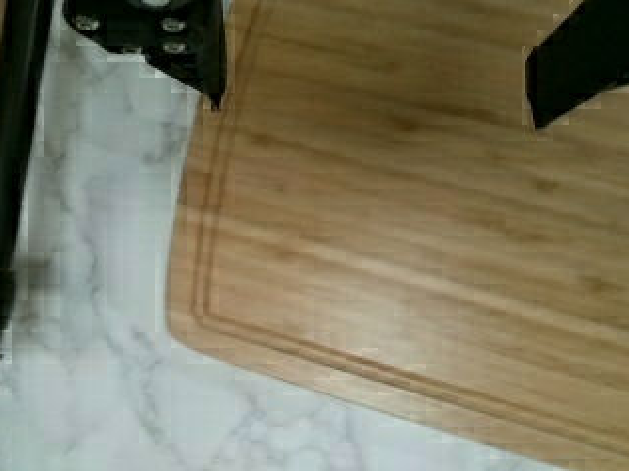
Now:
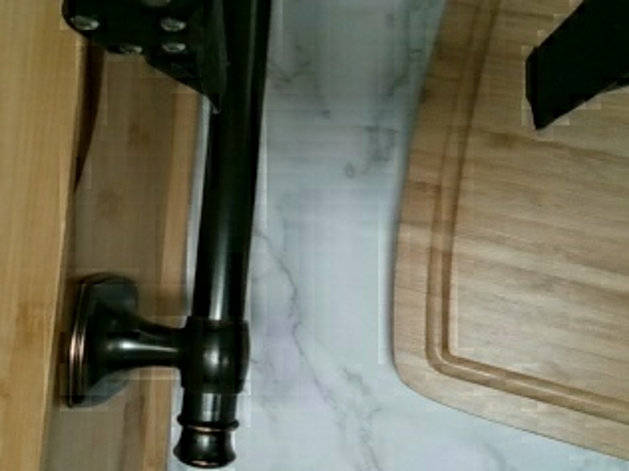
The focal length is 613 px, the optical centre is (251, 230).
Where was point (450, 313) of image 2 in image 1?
[213, 277]
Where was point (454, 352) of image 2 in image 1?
[214, 310]
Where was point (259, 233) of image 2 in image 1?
[67, 208]
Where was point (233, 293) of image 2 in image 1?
[3, 243]
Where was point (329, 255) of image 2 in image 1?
[125, 230]
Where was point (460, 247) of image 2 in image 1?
[223, 225]
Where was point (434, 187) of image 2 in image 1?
[206, 175]
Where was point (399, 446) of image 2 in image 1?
[172, 393]
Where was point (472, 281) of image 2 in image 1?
[230, 252]
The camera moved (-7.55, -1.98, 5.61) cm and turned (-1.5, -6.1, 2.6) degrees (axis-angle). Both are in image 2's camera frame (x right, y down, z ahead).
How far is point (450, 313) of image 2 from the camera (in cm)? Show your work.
Same point in image 1: (213, 277)
Lens distortion: small
With the camera's turn undone = (213, 277) rotated by (1.5, 6.1, -2.6) degrees = (280, 261)
Disparity in x = 280 - 450 = -170 px
Pixels from centre = 280 - 251 = 29 px
Depth = (focal length × move right - pixels from centre × move ahead) / disparity = (613 × (-7.55) - 29 × 5.61) / (-170) = (-4628.15 - 162.69) / (-170) = -4790.84 / (-170) = 28.2 cm
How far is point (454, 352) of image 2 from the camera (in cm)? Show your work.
Same point in image 1: (214, 310)
Lens distortion: small
With the camera's turn undone = (214, 310) rotated by (1.5, 6.1, -2.6) degrees = (283, 294)
Disparity in x = 283 - 454 = -171 px
Pixels from centre = 283 - 251 = 32 px
Depth = (focal length × move right - pixels from centre × move ahead) / disparity = (613 × (-7.55) - 32 × 5.61) / (-171) = (-4628.15 - 179.52) / (-171) = -4807.67 / (-171) = 28.1 cm
